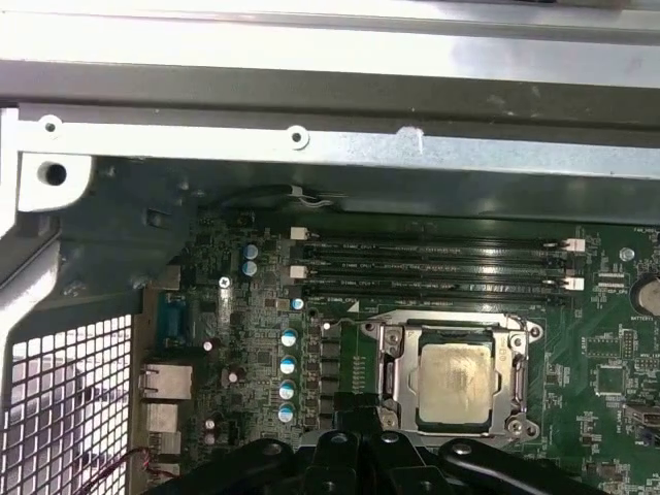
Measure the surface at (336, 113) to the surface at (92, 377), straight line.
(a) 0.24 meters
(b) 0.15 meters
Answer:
(b)
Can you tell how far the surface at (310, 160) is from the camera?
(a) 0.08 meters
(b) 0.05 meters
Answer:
(a)
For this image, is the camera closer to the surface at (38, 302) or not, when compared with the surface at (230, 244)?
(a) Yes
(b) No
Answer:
(a)
